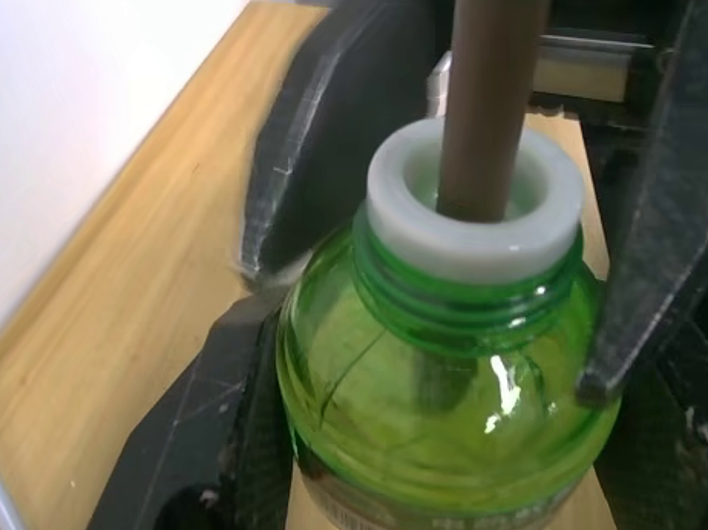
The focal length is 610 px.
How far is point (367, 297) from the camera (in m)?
0.064
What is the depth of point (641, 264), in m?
0.061
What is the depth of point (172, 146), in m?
0.408
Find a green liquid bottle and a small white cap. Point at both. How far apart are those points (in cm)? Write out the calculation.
Green liquid bottle: pixel (435, 331), depth ≈ 6.0 cm
Small white cap: pixel (514, 248), depth ≈ 5.4 cm
Gap in the image plane ≈ 1.0 cm
Depth gap = 6.0 − 5.4 = 0.6 cm
Total distance = √(gap in the image plane² + depth gap²) = √(1.0² + 0.6²) = 1.2 cm
